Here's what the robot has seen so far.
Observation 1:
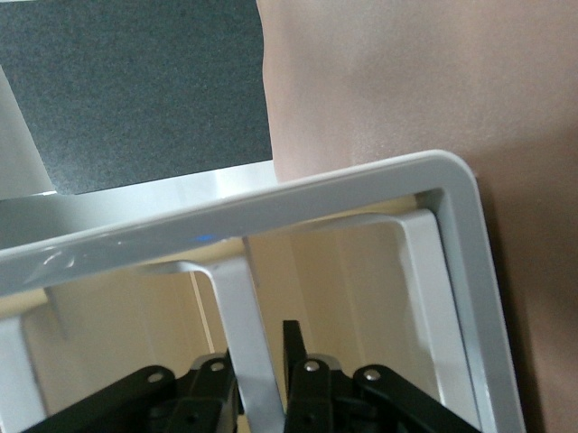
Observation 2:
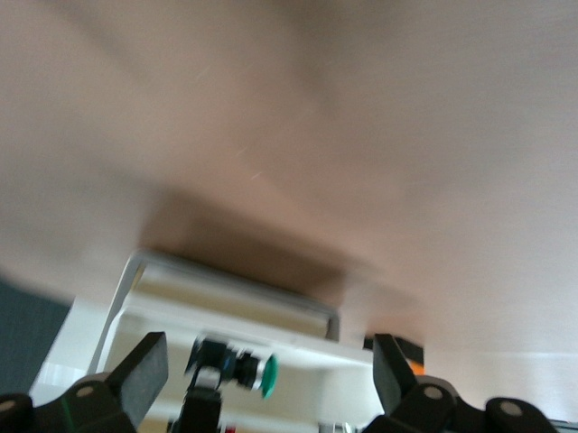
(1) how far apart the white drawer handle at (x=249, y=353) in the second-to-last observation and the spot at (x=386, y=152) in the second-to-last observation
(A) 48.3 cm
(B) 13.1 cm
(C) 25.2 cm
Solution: B
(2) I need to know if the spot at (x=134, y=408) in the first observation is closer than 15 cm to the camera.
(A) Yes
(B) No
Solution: A
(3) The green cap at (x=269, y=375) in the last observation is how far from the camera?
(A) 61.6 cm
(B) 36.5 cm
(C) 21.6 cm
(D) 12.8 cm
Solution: B
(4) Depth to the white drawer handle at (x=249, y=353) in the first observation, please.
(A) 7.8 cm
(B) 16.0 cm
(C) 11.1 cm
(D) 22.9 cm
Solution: C
